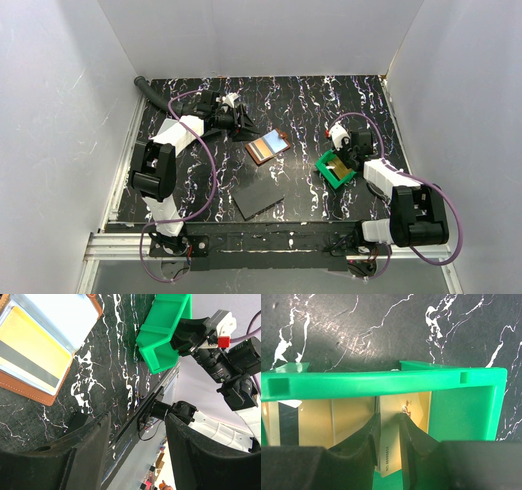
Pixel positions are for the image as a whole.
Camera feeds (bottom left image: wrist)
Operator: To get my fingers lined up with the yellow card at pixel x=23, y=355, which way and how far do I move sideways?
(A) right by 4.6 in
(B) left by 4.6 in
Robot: B
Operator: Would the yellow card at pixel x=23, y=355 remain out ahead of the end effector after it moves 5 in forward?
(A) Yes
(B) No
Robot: B
